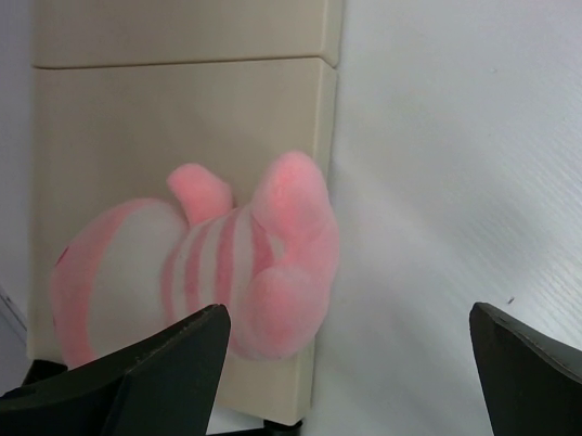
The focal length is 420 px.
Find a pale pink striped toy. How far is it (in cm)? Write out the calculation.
Position in the image: (150, 263)
Endpoints: (51, 283), (337, 249)
Span in the image = √((337 - 51)² + (283 - 249)²) = 288 px
Physical span ≈ 15.7 cm
Depth = focal length × physical span / span in the image = 420 × 15.7 / 288 = 22.9 cm
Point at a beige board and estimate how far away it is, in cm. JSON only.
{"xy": [77, 33], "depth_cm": 30.2}
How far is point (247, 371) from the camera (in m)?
0.276
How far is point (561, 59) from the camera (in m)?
0.230
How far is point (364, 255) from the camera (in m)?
0.275
